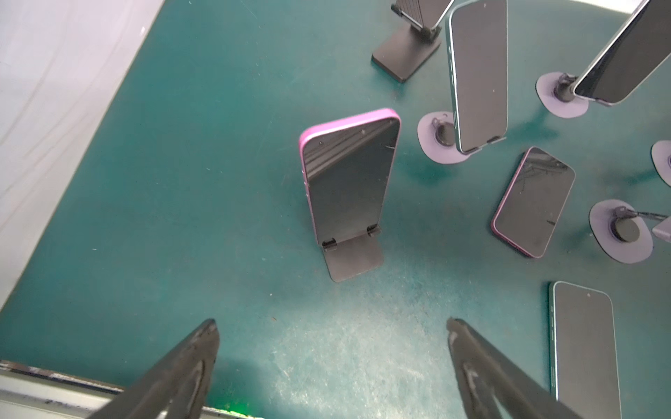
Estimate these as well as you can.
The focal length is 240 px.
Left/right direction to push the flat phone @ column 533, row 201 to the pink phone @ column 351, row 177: left.
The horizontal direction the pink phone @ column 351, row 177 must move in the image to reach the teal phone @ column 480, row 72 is right.
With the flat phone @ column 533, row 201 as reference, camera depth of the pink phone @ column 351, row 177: closer.
